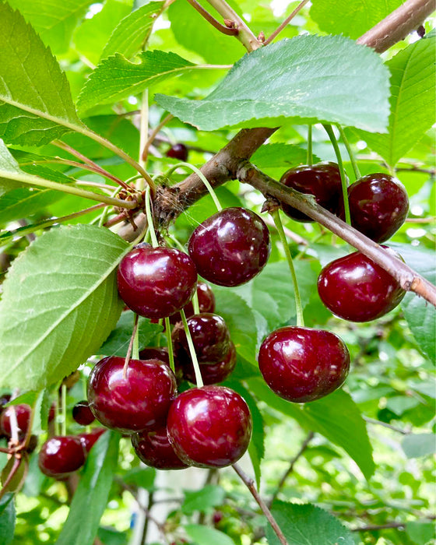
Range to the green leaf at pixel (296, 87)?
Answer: 17.2 cm.
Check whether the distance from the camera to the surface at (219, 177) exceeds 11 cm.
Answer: Yep.
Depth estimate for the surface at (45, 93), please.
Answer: 19.4 cm.
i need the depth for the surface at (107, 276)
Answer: 18.9 cm.
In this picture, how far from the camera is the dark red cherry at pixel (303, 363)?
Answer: 18.9 cm.
